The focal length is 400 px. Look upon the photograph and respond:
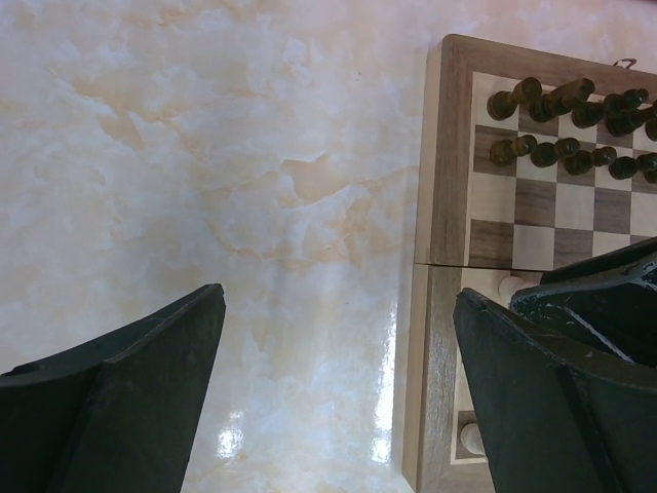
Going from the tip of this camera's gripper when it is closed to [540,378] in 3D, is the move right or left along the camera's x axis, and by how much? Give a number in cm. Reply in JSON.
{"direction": "right", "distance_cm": 4.3}

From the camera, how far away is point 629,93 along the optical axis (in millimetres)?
228

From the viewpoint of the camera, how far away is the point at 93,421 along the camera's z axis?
0.239 feet

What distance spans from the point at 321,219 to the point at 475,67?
0.442ft

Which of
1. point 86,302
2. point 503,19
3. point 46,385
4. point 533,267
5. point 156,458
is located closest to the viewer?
point 46,385

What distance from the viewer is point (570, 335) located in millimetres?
200

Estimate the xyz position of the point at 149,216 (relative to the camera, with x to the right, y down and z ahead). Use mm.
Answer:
(-106, -18, 229)

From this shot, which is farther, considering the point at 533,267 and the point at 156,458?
the point at 533,267

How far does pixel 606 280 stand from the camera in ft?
0.568

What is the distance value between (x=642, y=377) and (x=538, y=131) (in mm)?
226

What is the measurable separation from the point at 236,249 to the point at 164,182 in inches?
2.21

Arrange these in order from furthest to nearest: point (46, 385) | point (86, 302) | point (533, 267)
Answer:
1. point (533, 267)
2. point (86, 302)
3. point (46, 385)

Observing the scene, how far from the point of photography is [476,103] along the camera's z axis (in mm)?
248

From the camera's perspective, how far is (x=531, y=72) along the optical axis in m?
0.257

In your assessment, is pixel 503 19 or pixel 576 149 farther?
pixel 503 19

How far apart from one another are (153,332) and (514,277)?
21.8cm

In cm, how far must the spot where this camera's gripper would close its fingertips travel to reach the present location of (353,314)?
11.0

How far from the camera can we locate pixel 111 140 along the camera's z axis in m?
0.225

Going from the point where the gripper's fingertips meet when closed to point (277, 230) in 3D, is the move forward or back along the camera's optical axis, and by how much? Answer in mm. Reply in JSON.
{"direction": "forward", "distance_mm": 96}

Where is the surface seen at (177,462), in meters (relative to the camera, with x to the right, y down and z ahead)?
(-0.043, 0.059, 0.110)

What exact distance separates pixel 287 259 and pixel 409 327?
9.1 centimetres

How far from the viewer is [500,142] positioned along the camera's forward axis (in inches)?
9.62

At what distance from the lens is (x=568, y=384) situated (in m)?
0.074

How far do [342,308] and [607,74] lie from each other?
240mm

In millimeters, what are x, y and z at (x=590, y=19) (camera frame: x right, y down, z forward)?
(193, -171, 297)

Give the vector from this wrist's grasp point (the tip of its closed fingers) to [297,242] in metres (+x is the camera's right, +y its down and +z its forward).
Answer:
(-0.024, -0.022, 0.099)
